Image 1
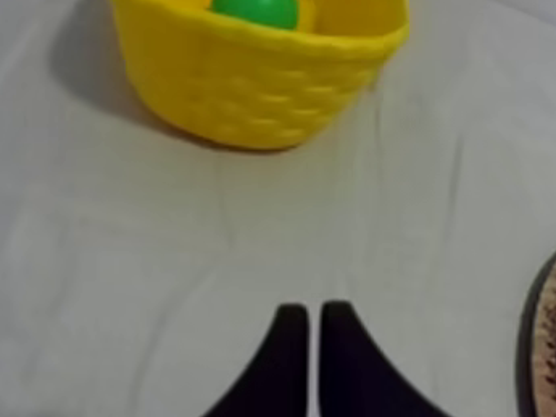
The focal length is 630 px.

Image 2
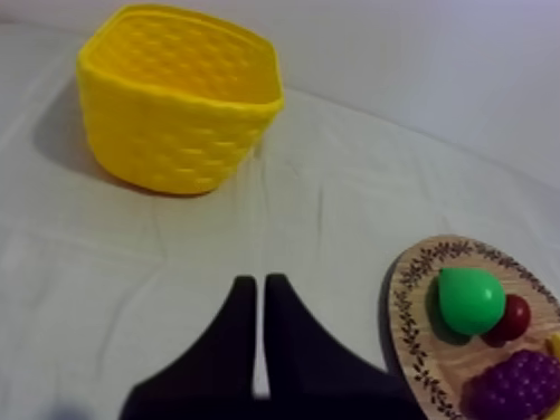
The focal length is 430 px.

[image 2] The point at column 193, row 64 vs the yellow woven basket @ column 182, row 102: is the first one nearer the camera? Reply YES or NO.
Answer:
NO
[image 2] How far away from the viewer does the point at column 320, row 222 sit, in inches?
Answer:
Close to 18.4 inches.
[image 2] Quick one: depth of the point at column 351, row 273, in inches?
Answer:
It's roughly 16.6 inches from the lens.
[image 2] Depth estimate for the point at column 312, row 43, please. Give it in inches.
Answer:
I'd say 25.1 inches.
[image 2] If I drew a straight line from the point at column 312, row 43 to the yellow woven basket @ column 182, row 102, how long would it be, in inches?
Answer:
Roughly 14.7 inches in a straight line.
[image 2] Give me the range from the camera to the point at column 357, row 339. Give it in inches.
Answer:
About 14.2 inches.
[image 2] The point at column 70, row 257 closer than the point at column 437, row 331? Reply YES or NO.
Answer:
YES
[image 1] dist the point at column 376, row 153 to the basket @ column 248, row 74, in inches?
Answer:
Straight line: 5.7 inches.
